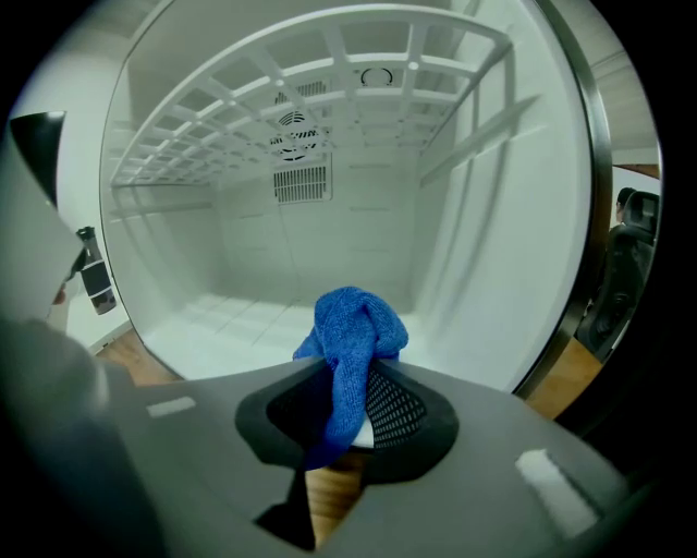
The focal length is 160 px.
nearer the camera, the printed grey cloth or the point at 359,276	not in frame
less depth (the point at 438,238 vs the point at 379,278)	point at 438,238
